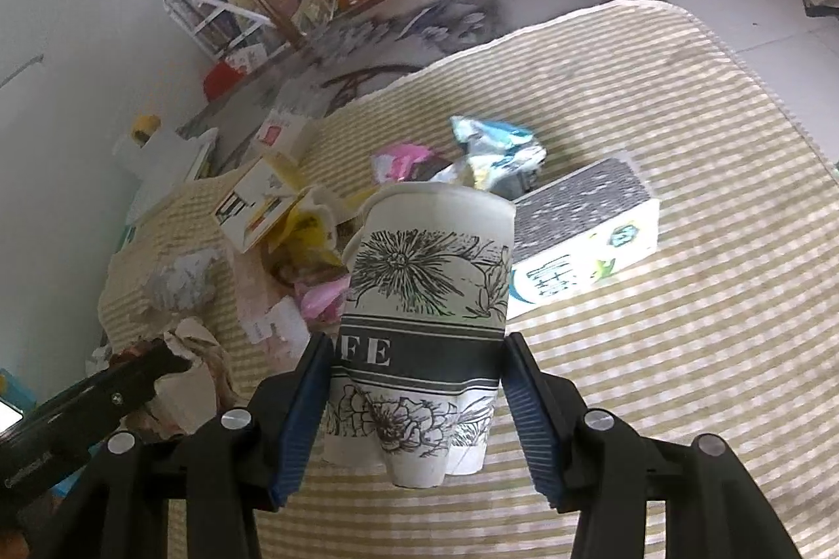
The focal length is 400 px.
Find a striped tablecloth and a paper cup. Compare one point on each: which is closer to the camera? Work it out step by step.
Striped tablecloth: pixel (708, 261), depth ≈ 18.1 cm
Paper cup: pixel (425, 319), depth ≈ 9.9 cm
Comparison: 9.9 < 18.1
Closer: paper cup
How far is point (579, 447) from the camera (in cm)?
6.9
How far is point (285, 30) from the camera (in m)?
0.683
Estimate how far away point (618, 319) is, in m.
0.195
